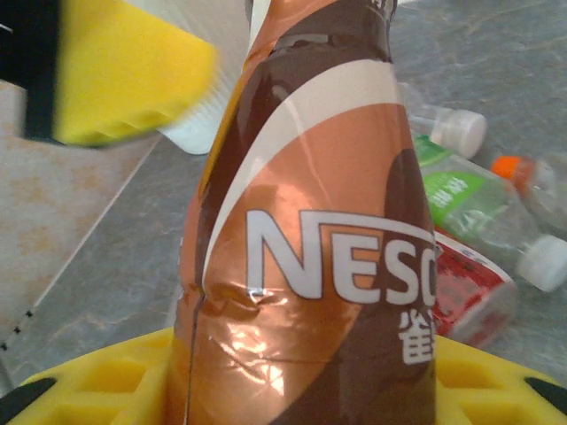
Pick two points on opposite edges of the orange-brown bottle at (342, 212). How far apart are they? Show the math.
Actual size: about 4.2 cm
Edge pixels: (190, 212), (428, 212)
Size in the image = 428 - 190 = 238 px
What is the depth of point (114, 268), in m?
0.504
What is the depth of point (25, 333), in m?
0.536
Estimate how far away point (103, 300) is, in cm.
47.7
